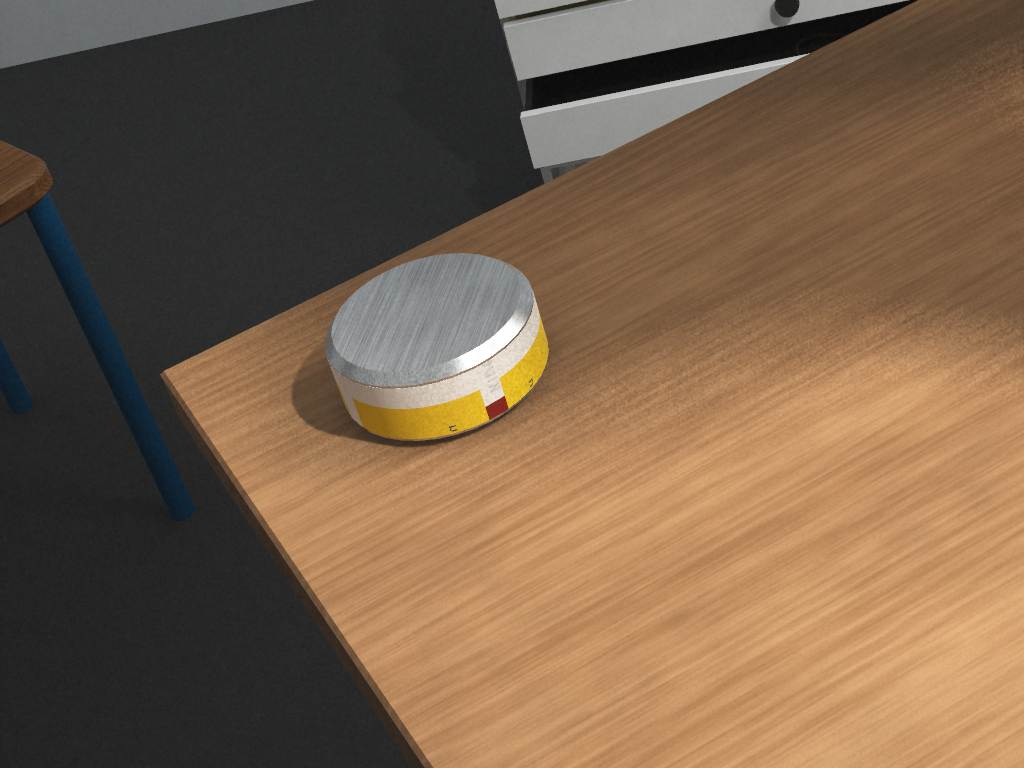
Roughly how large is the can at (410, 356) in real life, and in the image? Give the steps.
Actual size ≈ 8.3 cm
Endpoints: (336, 381), (539, 313)
Size in pixels = √((539 - 336)² + (381 - 313)²) = 214 px
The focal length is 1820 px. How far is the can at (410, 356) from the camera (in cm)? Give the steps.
Distance = focal length × actual size / size in pixels = 1820 × 8.3 / 214 = 70.6 cm
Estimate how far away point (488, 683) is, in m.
0.59
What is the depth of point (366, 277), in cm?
81.0
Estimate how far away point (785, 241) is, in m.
0.75
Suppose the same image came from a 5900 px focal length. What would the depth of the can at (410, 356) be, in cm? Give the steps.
Distance = focal length × actual size / size in pixels = 5900 × 8.3 / 214 = 228.8 cm
